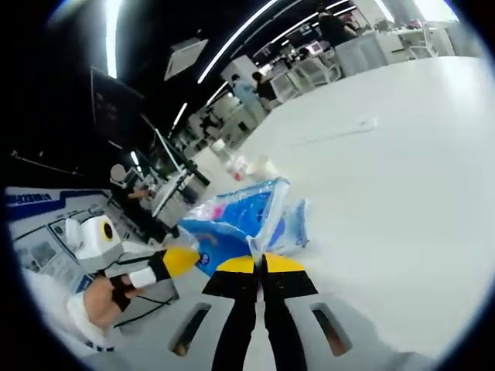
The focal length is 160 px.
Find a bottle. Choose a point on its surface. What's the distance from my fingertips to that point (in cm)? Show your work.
Where the fingertips would meet: at (270, 247), depth ≈ 12.8 cm
Bottle: at (234, 162), depth ≈ 40.2 cm
Ahead = object depth - fingertip depth = 40.2 - 12.8 = 27.4 cm
Right of the fingertips ≈ -6.6 cm
Down from the fingertips ≈ -10.0 cm
Distance = sqrt(ahead^2 + right^2 + down^2) = sqrt(27.4^2 + (-6.6)^2 + (-10.0)^2) = 29.9 cm
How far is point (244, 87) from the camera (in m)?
3.289
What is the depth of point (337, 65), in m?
2.009
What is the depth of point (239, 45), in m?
3.806
